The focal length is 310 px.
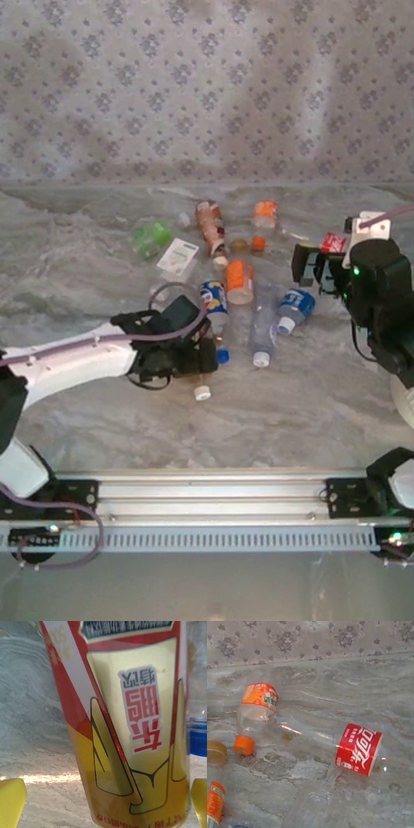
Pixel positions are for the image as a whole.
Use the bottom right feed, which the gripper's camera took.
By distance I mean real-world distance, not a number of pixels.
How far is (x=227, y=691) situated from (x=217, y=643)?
104 mm

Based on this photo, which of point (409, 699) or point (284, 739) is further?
point (409, 699)

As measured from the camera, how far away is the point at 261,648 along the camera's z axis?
1.990ft

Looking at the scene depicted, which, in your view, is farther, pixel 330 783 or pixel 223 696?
pixel 223 696

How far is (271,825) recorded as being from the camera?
0.410 meters

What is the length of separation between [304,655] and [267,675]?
9.1 centimetres

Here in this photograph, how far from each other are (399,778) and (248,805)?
0.689 feet

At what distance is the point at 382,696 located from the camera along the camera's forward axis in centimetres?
54.6

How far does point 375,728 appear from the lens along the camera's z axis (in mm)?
506

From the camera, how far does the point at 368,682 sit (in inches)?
22.37

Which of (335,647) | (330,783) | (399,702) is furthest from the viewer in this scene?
(335,647)

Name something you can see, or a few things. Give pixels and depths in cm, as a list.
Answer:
- loose orange cap [244, 746]: 45.4 cm
- red Coca-Cola bottle [358, 748]: 41.4 cm

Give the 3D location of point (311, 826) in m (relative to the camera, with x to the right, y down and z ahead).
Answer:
(0.000, 0.130, 0.407)

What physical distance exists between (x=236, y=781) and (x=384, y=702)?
0.271 m

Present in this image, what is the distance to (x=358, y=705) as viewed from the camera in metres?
0.536

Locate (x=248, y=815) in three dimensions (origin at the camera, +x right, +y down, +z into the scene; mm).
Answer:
(-84, 123, 418)

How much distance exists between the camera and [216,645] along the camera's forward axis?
1.945 ft

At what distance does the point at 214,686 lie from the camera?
0.577m
